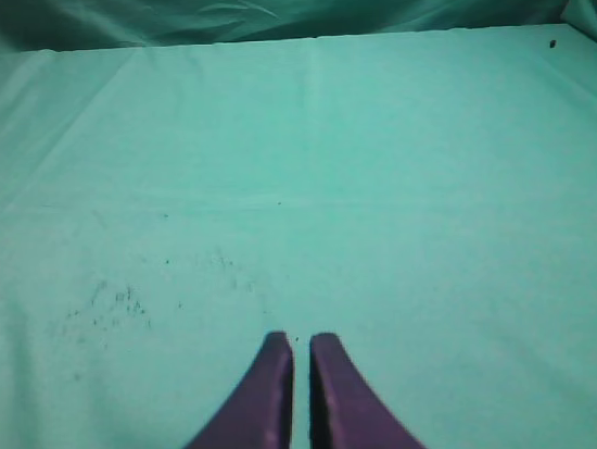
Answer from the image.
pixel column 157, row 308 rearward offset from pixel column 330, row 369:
21.8 centimeters
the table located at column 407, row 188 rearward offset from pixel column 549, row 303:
9.5 centimeters
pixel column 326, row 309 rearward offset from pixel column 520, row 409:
5.5 centimeters
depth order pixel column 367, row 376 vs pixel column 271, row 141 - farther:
pixel column 271, row 141
